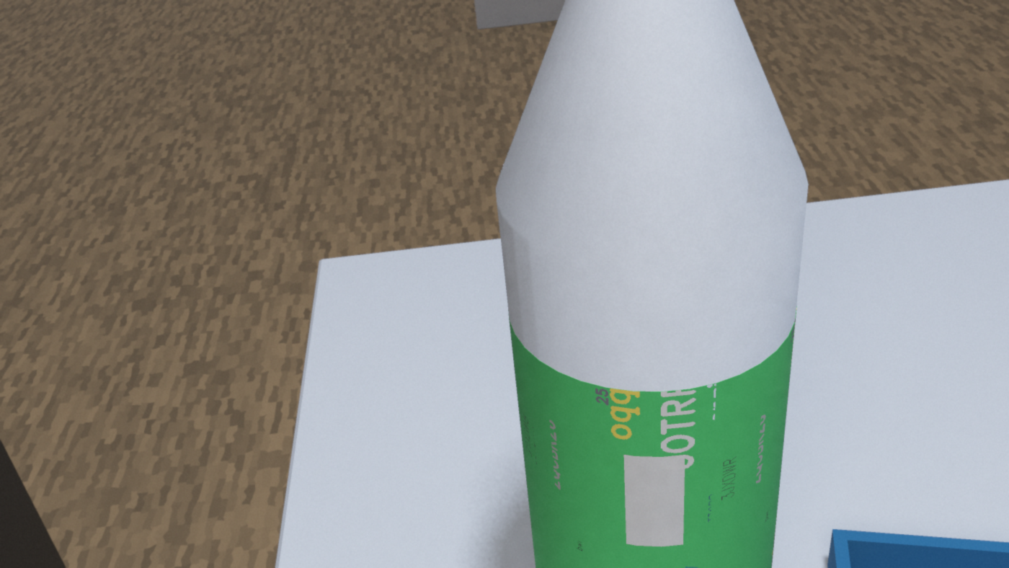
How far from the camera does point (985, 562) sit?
0.351 m

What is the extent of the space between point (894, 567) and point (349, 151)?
8.343 feet

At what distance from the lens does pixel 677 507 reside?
0.258m

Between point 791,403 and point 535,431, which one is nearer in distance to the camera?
point 535,431

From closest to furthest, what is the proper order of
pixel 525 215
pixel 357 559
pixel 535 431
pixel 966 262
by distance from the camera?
pixel 525 215 < pixel 535 431 < pixel 357 559 < pixel 966 262

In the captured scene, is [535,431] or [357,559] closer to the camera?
[535,431]

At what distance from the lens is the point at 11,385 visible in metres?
2.040

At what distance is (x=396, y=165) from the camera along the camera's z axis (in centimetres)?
269.8

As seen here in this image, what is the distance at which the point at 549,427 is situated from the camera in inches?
10.24

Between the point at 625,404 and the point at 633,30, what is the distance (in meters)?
0.088

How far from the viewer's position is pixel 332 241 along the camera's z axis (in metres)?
2.399

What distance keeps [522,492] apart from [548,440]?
15.9 cm

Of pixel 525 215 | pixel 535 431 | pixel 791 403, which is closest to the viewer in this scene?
pixel 525 215

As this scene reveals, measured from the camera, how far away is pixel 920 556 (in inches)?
13.97

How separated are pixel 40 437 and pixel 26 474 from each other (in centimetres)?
10.1

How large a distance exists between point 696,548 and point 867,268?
0.304m

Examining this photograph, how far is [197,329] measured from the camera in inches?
84.41

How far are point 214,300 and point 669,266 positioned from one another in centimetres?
213.2

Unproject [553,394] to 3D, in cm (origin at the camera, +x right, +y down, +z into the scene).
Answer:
(1.2, 2.8, 25.1)

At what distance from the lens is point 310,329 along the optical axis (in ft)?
1.727

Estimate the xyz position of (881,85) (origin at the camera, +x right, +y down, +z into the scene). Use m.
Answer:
(1.077, -0.567, 2.840)

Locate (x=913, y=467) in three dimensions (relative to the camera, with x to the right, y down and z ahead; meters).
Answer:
(0.168, 0.075, 0.408)
